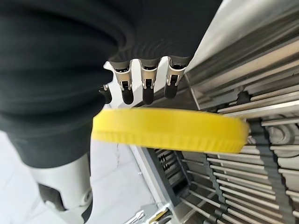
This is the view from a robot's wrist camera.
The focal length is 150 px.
Next, the distance between the surface at 284,31 and the surface at 170,75.

0.100 m

Measure the straight-line distance from the surface at 267,42 to the surface at 9,65.

0.186 m

Measure the straight-line distance from the surface at 148,130 to the surface at 255,75.

0.132 m

How far does the camera sit from the surface at 170,75?

0.136 m

